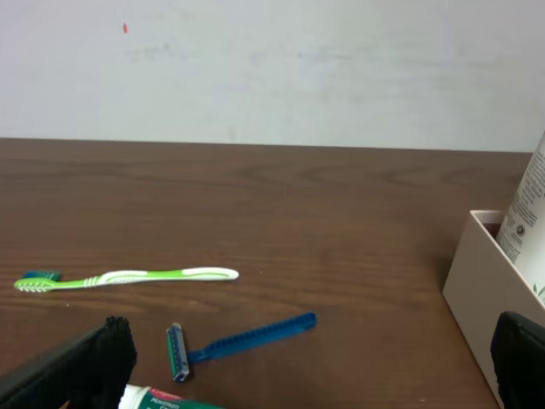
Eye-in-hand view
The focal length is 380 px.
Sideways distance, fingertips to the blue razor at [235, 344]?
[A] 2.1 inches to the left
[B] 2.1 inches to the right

A

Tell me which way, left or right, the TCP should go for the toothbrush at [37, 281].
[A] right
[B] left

B

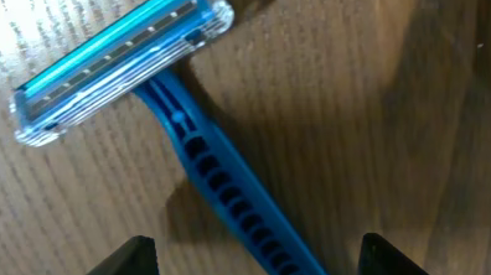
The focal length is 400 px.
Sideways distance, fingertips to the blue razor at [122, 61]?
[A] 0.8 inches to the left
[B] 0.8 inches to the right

A

